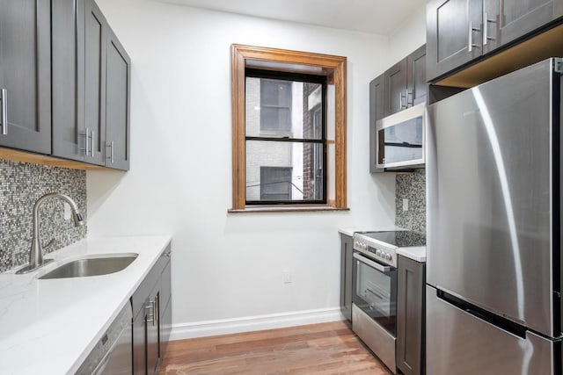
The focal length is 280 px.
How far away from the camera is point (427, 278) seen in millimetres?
1665

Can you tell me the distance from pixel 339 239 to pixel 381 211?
0.54m

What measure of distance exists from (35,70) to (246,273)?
2062 millimetres

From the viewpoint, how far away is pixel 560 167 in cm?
105

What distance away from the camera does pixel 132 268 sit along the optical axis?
1432 millimetres

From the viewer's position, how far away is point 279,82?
9.53 ft

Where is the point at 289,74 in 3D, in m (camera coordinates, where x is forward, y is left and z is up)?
(2.90, -0.09, 1.16)

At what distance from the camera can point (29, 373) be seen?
64cm

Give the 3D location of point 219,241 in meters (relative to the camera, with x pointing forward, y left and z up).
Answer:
(2.54, 0.56, -0.49)

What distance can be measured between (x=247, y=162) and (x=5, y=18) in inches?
78.9

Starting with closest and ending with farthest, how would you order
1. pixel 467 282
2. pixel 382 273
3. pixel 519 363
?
pixel 519 363 → pixel 467 282 → pixel 382 273

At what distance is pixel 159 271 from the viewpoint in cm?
188

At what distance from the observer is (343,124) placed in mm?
2764

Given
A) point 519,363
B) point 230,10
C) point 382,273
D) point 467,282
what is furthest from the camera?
point 230,10

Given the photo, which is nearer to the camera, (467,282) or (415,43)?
(467,282)

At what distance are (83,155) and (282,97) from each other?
1968 millimetres

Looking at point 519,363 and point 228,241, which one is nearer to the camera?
point 519,363

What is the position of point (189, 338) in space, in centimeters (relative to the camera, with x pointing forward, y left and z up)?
(245, 79, -131)

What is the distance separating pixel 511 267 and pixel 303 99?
2.33 meters

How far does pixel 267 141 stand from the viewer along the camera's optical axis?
286 centimetres

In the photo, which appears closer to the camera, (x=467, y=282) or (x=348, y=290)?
(x=467, y=282)

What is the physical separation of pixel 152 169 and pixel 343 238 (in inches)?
72.4

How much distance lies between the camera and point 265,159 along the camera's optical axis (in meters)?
2.87
